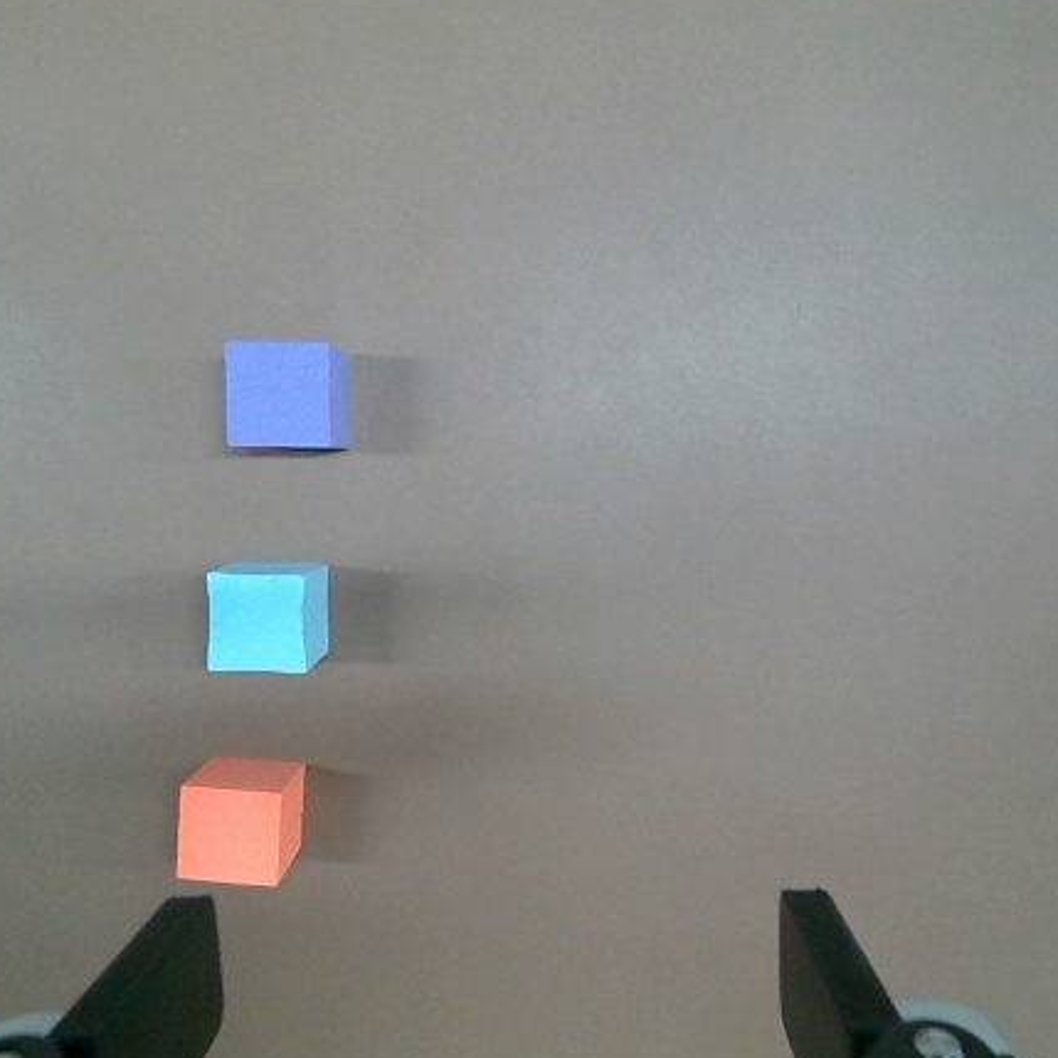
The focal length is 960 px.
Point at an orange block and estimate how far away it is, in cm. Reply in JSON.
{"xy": [242, 805], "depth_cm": 57.6}
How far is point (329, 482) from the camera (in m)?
0.610
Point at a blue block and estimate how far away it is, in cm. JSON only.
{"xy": [265, 607], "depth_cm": 55.5}
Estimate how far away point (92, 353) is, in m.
0.599
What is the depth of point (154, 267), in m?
0.592
